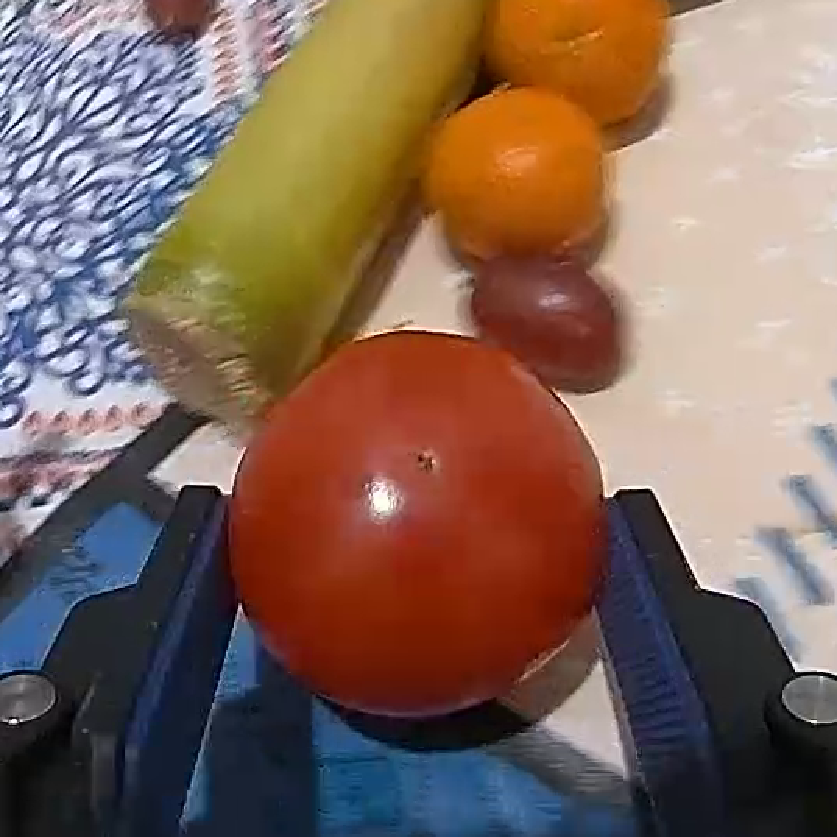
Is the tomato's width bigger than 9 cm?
No.

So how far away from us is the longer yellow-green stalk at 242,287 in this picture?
~15.2 cm.

